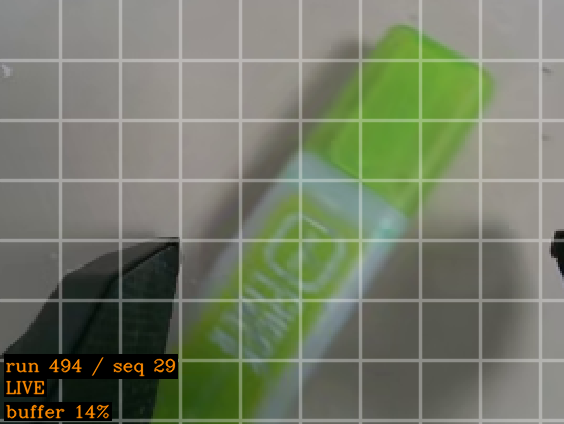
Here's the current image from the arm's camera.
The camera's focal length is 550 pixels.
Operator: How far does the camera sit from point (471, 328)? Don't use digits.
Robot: eleven centimetres
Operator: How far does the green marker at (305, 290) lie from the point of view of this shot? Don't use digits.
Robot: ten centimetres
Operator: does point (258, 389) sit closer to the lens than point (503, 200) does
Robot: yes
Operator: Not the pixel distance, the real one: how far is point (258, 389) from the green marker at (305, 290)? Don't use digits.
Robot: two centimetres
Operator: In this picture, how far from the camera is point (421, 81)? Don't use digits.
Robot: eleven centimetres
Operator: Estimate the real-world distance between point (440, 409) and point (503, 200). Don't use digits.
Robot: five centimetres
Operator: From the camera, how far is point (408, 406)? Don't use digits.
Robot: eleven centimetres
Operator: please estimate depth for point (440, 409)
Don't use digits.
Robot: eleven centimetres
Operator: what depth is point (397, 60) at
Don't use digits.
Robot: eleven centimetres
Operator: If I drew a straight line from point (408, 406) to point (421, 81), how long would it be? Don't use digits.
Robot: seven centimetres
